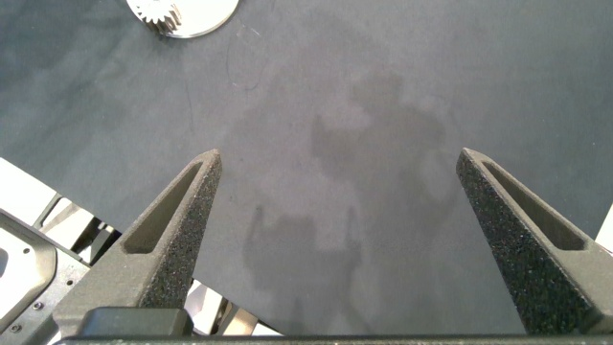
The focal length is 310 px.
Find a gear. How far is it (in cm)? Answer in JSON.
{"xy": [154, 18], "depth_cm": 35.2}
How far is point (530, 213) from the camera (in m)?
0.094
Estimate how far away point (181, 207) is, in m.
0.093
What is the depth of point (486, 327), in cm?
35.2
